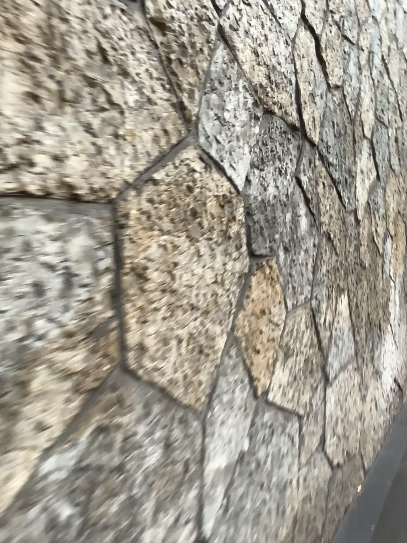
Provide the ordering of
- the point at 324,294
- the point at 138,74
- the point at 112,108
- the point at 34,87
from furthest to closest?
the point at 324,294 > the point at 138,74 > the point at 112,108 > the point at 34,87

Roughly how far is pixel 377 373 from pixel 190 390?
6.42 ft

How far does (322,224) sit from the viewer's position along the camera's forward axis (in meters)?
1.87

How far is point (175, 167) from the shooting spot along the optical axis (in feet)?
3.35

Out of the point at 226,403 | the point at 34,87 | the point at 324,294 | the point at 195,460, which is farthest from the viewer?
the point at 324,294

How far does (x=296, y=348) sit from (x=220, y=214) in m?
0.70

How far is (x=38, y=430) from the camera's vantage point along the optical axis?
719mm

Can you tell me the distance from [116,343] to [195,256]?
0.32 metres

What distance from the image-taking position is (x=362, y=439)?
249 centimetres

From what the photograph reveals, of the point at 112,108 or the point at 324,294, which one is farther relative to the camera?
the point at 324,294

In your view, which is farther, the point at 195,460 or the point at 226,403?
the point at 226,403

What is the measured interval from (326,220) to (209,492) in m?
1.19

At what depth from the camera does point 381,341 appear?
270cm

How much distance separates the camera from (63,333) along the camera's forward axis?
76cm

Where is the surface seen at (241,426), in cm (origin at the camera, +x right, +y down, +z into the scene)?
(11, 47, 131)

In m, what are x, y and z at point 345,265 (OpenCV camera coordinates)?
(0.67, 0.00, 2.11)

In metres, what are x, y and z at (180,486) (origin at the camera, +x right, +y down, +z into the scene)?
(-0.05, 0.51, 1.04)

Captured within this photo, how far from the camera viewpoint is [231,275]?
4.06 feet

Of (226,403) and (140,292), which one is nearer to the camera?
(140,292)

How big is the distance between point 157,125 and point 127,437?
648mm

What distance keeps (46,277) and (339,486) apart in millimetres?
1942

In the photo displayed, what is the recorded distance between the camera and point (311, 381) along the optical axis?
1.79 m

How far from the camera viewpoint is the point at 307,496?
5.81 feet
